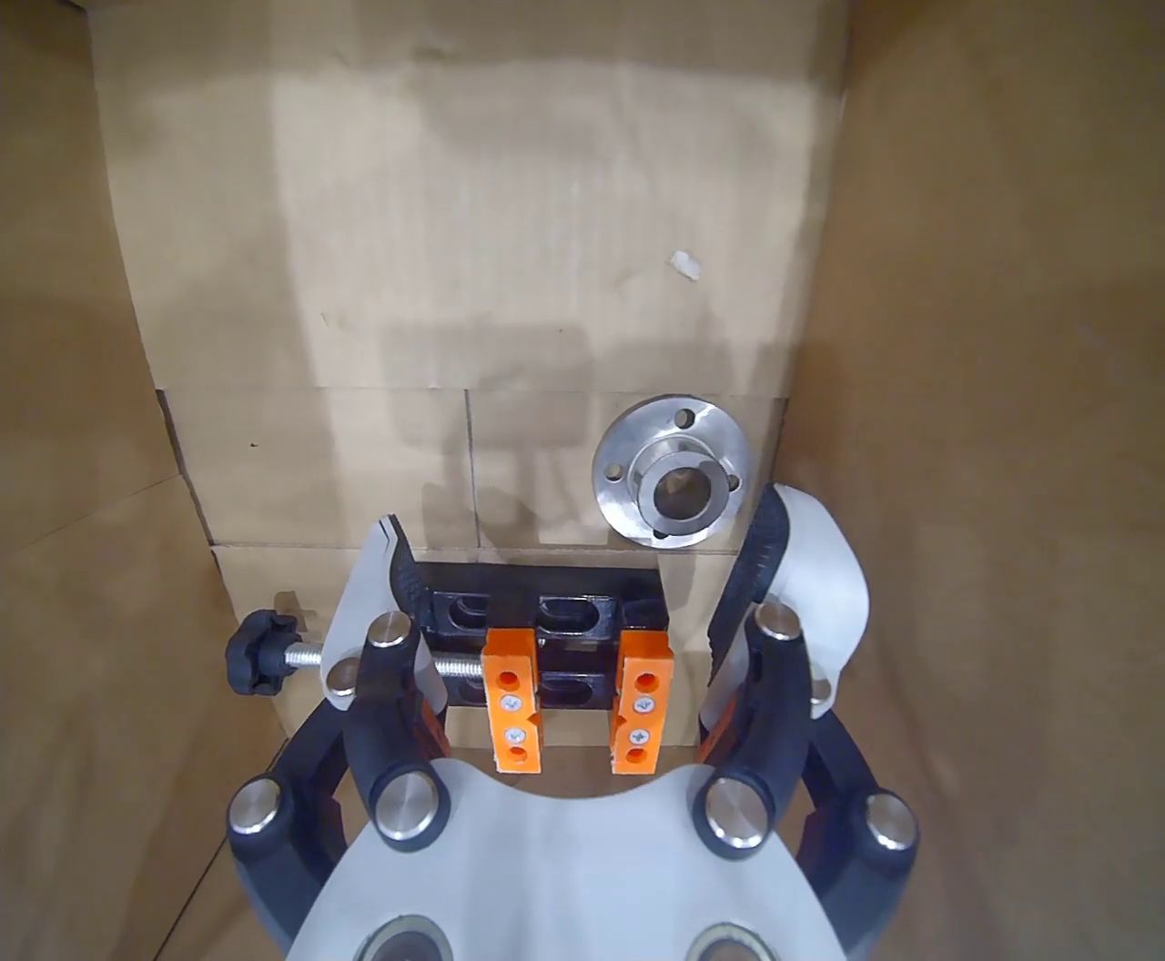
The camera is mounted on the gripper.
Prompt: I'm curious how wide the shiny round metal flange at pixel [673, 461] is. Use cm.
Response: 5.8

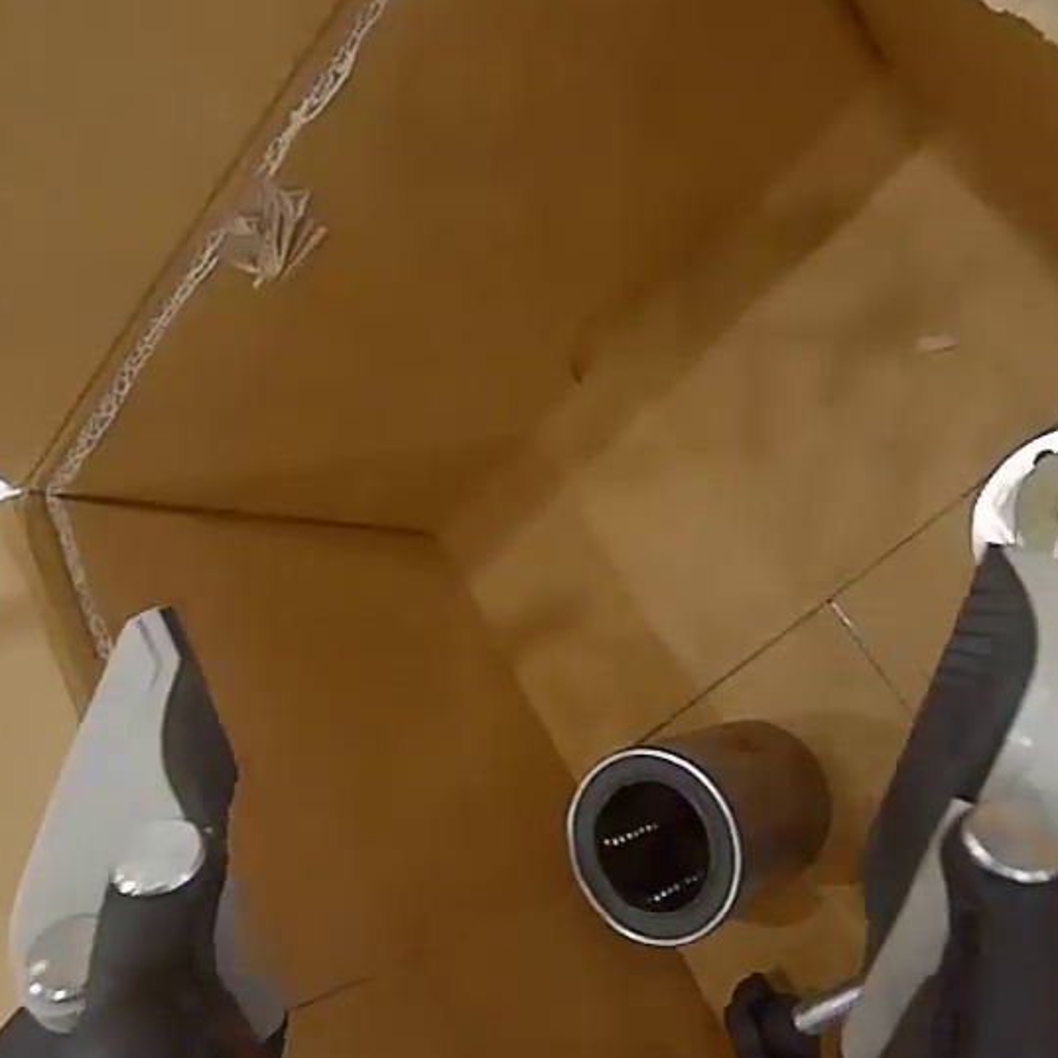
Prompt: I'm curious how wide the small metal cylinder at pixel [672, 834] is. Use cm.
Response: 4.3

